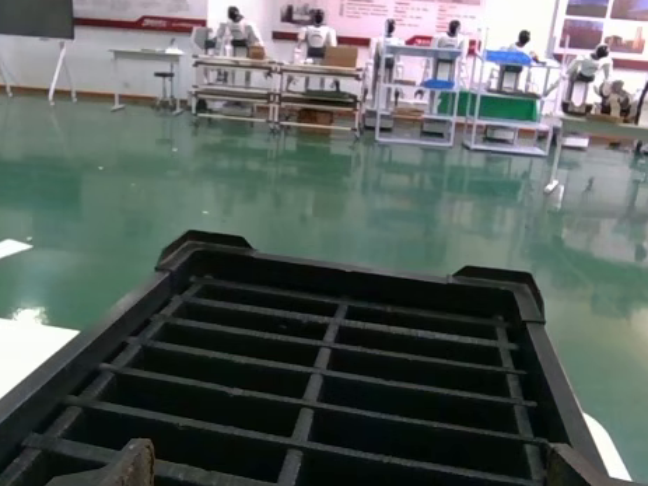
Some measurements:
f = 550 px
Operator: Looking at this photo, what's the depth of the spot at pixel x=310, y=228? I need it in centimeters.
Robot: ~340.9 cm
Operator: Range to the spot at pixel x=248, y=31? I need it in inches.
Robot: ~262.6 in
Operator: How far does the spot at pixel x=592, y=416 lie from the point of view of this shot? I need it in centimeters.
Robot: ~180.1 cm
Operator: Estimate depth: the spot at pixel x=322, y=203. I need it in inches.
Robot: ~157.8 in
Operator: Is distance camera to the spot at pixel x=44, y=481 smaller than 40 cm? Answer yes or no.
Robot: yes
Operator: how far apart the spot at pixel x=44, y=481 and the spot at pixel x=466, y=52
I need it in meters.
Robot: ~6.976 m
